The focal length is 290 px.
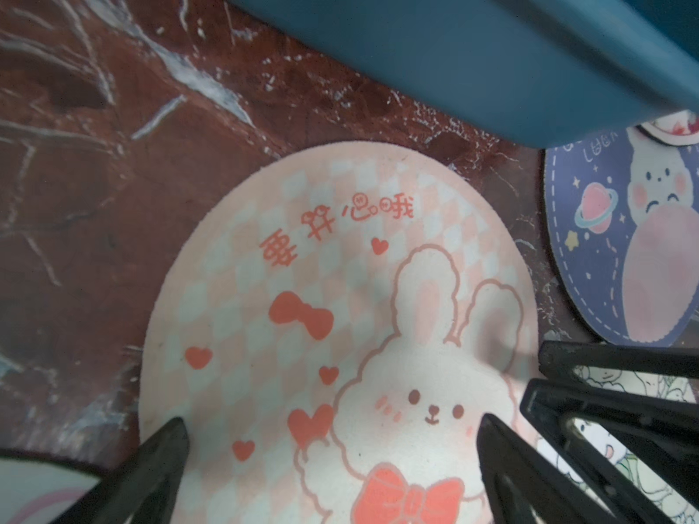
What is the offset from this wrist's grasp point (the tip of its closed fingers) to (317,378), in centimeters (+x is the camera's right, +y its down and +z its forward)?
(-0.7, -0.8, 1.8)

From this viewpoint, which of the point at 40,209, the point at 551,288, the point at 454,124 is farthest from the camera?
the point at 551,288

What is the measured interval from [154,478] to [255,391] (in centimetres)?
3.6

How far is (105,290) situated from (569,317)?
8.66 inches

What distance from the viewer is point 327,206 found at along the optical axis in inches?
4.57

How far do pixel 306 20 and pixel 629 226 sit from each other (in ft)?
0.723

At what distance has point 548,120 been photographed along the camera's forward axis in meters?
0.114

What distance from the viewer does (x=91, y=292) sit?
0.086 metres

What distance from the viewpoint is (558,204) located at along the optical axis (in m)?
0.168

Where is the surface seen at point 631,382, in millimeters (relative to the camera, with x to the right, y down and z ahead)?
(173, 69, 192)

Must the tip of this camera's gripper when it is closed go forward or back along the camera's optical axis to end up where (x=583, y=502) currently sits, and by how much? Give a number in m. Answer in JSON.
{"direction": "back", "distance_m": 0.031}

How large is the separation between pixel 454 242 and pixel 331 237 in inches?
2.37

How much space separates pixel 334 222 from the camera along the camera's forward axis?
0.117 m

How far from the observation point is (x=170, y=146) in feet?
0.313

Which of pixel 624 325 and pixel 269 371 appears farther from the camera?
pixel 624 325

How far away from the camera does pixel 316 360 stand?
11.3cm

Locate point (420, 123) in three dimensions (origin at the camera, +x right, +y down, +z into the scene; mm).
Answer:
(32, -59, 137)

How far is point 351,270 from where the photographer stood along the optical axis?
120mm

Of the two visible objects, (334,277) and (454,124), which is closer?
(334,277)

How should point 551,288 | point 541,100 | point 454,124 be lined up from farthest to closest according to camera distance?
point 551,288, point 454,124, point 541,100

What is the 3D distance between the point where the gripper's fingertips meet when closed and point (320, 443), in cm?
2.4

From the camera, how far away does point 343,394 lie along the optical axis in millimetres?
117

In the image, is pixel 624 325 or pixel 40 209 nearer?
pixel 40 209

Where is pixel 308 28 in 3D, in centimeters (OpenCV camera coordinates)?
(-1.4, -7.1, 9.4)

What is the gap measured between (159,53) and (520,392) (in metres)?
0.207

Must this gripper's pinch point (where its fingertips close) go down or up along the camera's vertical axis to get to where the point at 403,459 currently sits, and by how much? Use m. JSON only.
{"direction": "down", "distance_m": 0.029}

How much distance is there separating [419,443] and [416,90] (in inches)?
5.36
